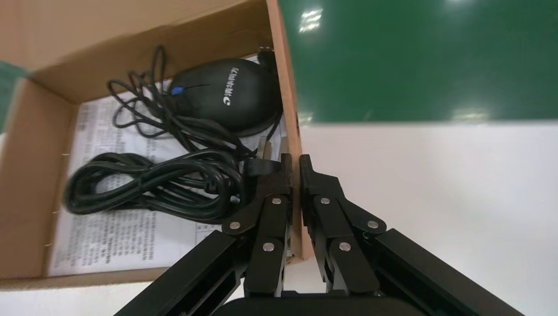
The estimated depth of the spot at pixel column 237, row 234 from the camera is 9.6 centimetres.
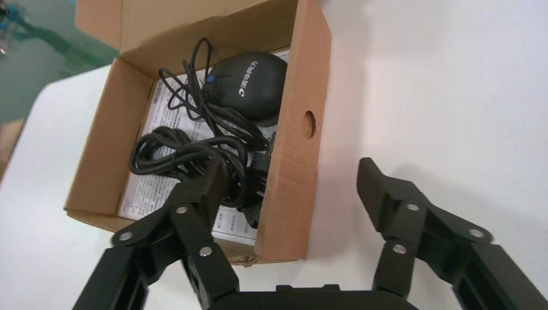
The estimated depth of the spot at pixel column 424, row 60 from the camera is 17.4 centimetres.
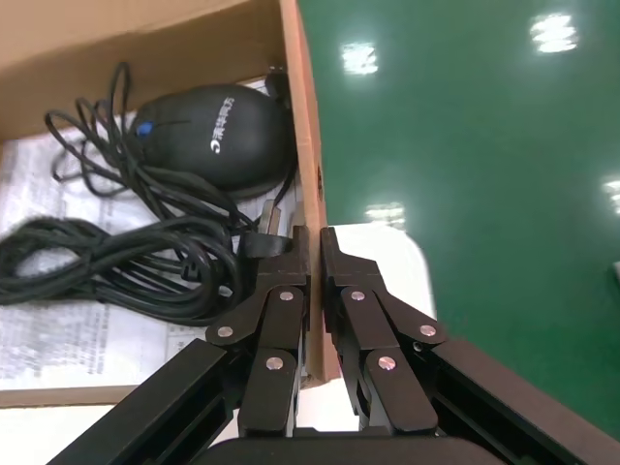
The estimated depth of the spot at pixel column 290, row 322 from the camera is 10.2 centimetres.
